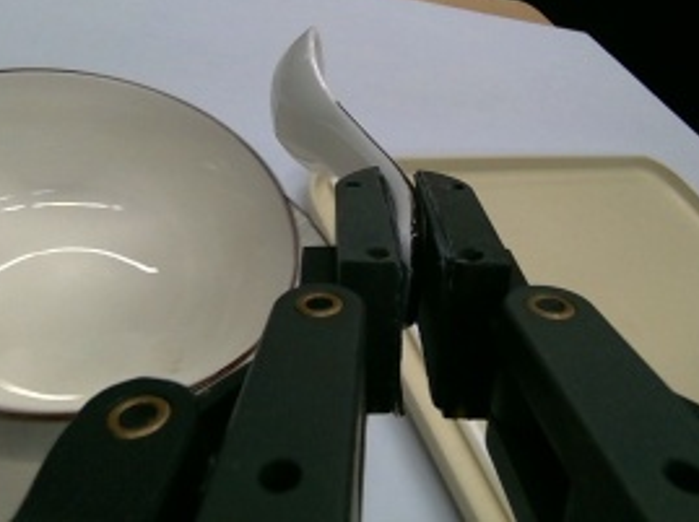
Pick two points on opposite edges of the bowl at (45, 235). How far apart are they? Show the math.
Real span ≈ 10.8 cm
Edges: (45, 71), (45, 414)
Span in the image = 414 − 71 = 343 px
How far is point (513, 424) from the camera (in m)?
0.072
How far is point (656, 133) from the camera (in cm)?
58.0
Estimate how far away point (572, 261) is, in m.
0.353
